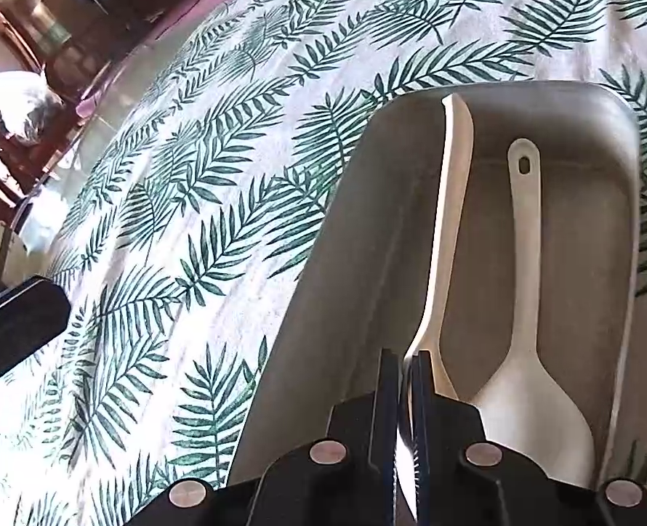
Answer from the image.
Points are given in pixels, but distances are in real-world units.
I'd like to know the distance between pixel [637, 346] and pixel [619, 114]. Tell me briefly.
9.3 cm or so.
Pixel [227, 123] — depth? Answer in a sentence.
Pixel [227, 123] sits about 39.7 cm away.
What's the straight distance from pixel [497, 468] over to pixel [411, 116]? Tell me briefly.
Somewhere around 17.2 cm.
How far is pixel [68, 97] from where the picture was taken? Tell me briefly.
144.4 cm, roughly.
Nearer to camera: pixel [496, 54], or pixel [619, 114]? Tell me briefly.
Pixel [619, 114], it seems.
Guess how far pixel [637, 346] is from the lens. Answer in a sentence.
The camera is 14.1 cm from pixel [637, 346].
